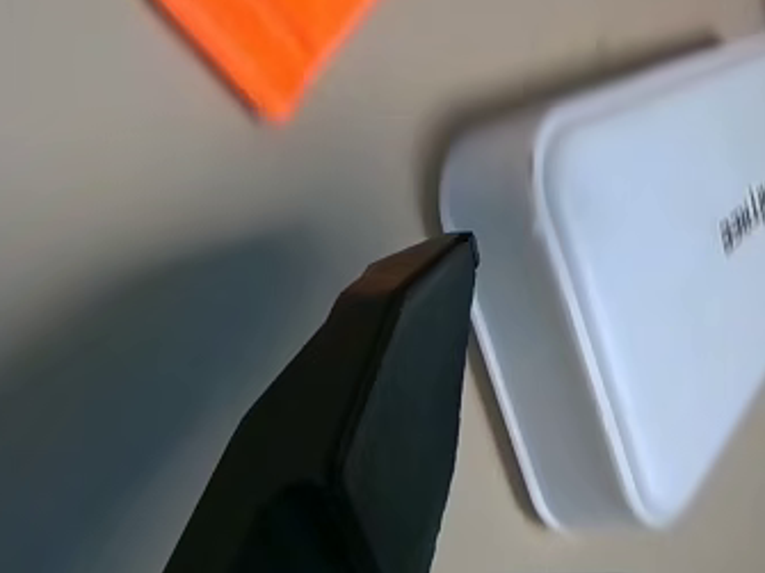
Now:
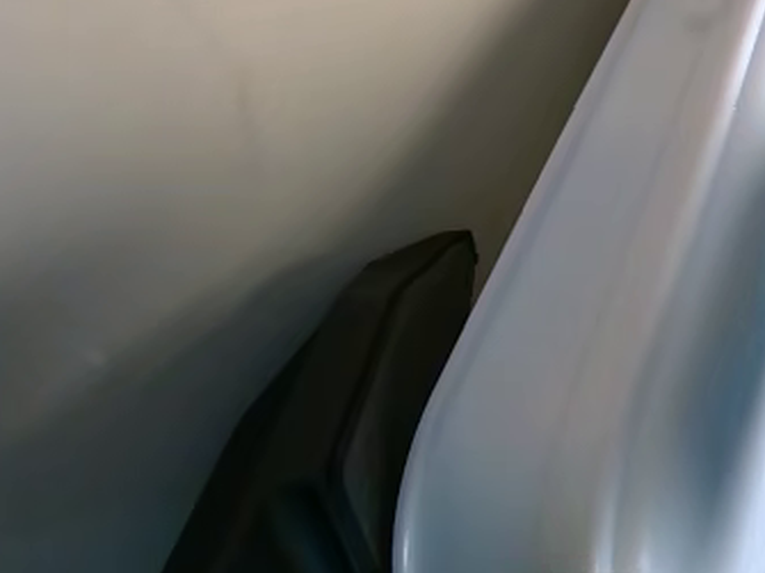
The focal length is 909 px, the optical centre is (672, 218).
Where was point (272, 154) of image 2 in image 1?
hidden
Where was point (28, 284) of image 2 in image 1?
[221, 392]
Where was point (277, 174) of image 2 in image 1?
hidden
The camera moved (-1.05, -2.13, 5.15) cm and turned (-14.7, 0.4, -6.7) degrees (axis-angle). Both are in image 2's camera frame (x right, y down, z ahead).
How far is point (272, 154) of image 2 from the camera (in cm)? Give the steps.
In image 1: hidden, so can't triangulate
Depth by eye: about 9.7 cm
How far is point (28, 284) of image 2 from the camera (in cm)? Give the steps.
In image 1: (221, 392)
Lens distortion: too large to triangulate
Depth by eye: about 7.5 cm
